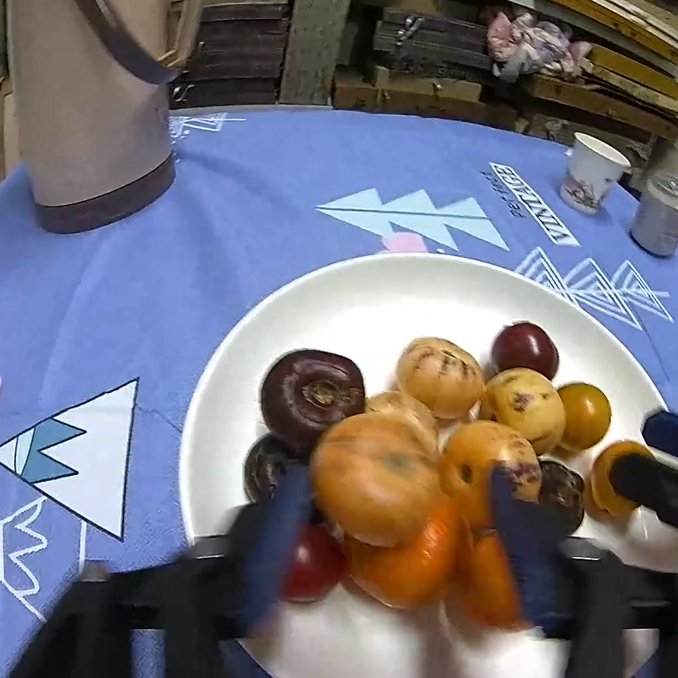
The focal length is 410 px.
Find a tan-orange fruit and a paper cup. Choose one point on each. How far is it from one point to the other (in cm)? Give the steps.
Tan-orange fruit: pixel (374, 478), depth ≈ 11.3 cm
Paper cup: pixel (596, 165), depth ≈ 39.4 cm
Difference in the image plane ≈ 35.5 cm
Depth difference = 39.4 − 11.3 = 28.1 cm
Total distance = √(difference in the image plane² + depth difference²) = √(35.5² + 28.1²) = 45.3 cm
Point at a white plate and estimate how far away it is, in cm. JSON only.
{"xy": [407, 677], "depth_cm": 12.9}
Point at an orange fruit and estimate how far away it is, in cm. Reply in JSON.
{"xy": [411, 575], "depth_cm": 12.7}
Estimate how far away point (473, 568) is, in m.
0.135
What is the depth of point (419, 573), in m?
0.128
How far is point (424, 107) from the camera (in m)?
1.138
